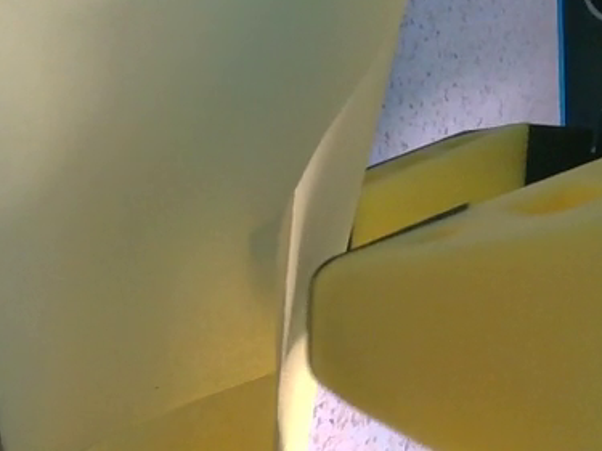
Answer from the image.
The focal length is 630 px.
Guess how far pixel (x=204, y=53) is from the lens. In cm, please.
11.7 cm
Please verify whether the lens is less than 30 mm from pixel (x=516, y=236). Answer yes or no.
no
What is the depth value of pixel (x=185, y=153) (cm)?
11.2 cm
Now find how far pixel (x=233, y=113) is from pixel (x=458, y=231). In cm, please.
6.7 cm
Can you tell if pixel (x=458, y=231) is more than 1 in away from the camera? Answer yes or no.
yes
